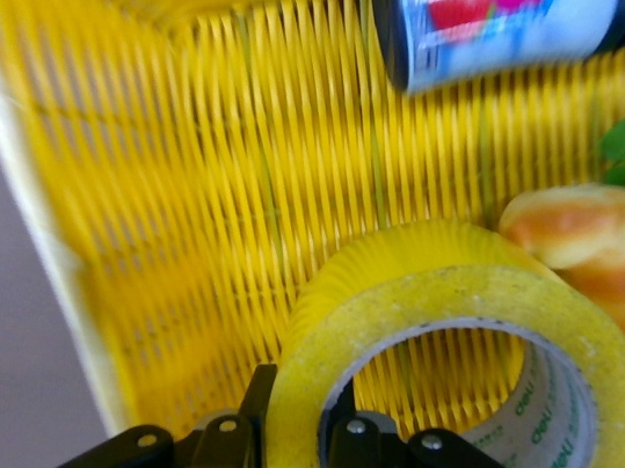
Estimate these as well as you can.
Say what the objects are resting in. They are in a yellow woven basket with a pale rim.
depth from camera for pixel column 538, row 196 Approx. 16.2 cm
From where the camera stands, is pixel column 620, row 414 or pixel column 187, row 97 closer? Pixel column 620, row 414
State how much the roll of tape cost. The photo doesn't show what the tape cost, so I can't tell.
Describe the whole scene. A black gripper is at a roll of yellow tape inside a yellow woven basket. A container with a blue, white and red label lies near the top edge, and a pale orange object with something green near it is at the right. A plain grey surface shows outside the basket on the left.
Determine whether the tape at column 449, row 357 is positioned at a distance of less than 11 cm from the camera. No
